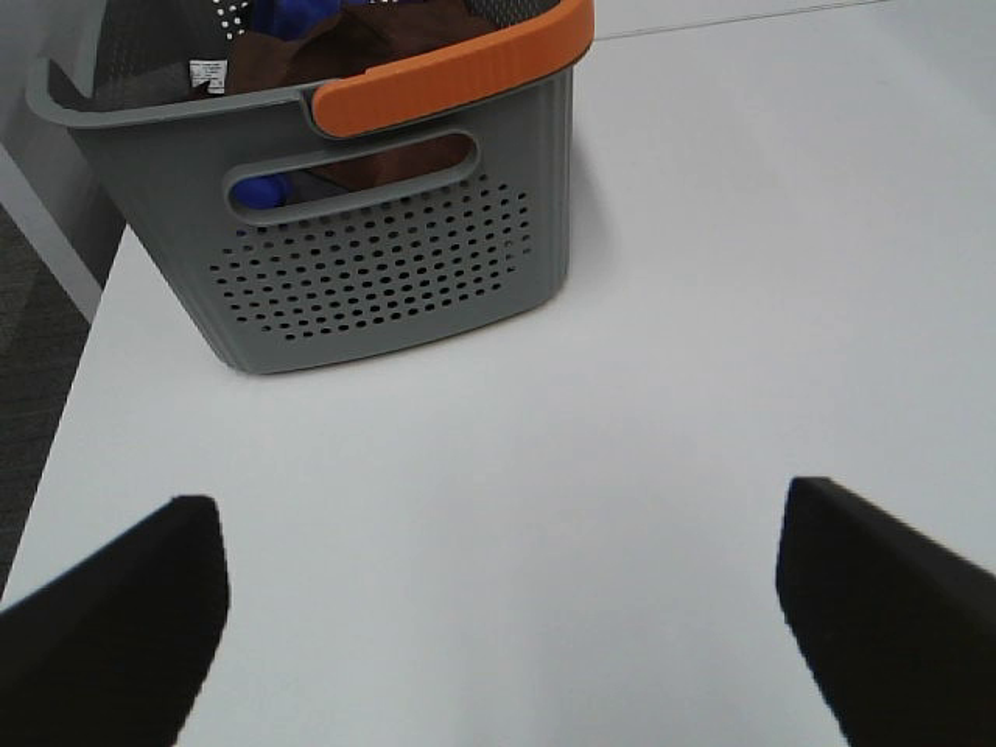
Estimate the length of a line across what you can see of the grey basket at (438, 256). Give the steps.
True size ≈ 23.1 cm
Edges: (104, 183), (567, 195)
Size in pixels = √((567 - 104)² + (195 - 183)²) = 463 px
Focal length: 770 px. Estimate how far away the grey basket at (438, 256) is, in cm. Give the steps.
Distance from the camera = focal length × true size / size in pixels = 770 × 23.1 / 463 = 38.4 cm
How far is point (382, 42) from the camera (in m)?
0.531
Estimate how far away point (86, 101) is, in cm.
39.3
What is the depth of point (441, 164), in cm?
38.5
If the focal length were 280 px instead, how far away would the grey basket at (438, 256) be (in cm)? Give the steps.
Distance from the camera = focal length × true size / size in pixels = 280 × 23.1 / 463 = 14.0 cm
